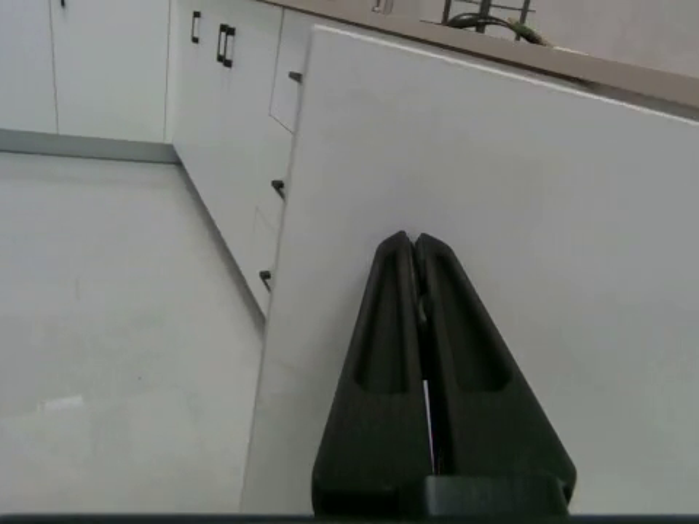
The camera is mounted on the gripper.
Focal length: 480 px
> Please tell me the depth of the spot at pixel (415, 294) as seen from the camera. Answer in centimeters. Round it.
roughly 11 cm
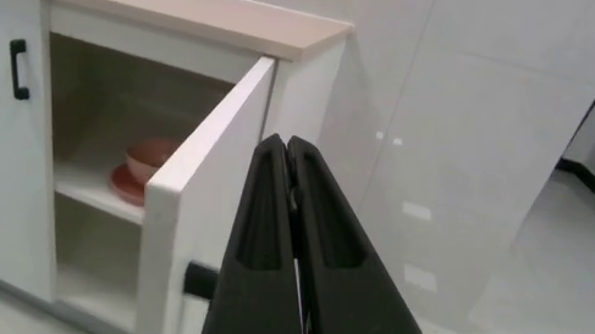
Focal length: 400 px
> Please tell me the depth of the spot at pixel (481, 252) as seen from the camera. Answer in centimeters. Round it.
roughly 114 cm
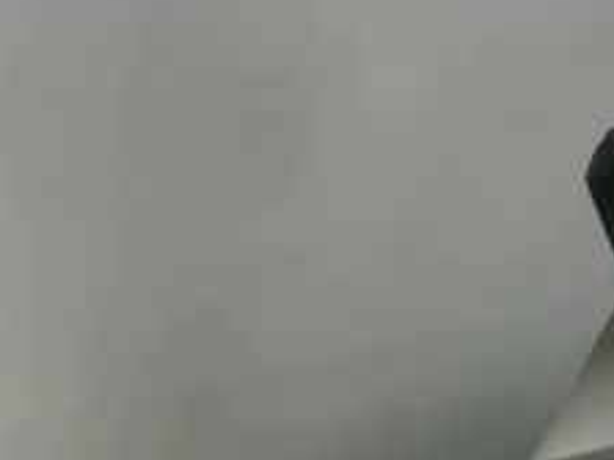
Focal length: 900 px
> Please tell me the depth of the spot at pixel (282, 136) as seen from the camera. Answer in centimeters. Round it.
roughly 30 cm
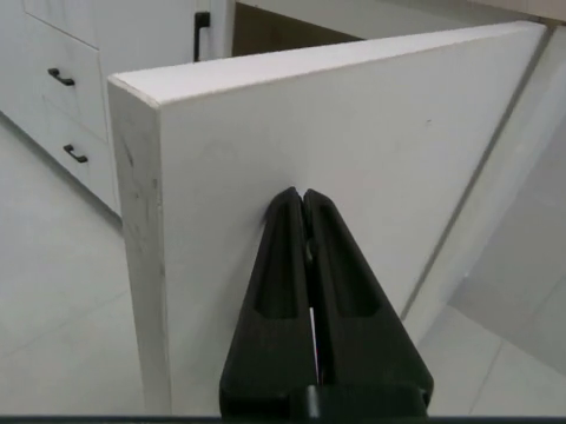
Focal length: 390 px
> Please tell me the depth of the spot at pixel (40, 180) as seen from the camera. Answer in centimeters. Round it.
roughly 112 cm
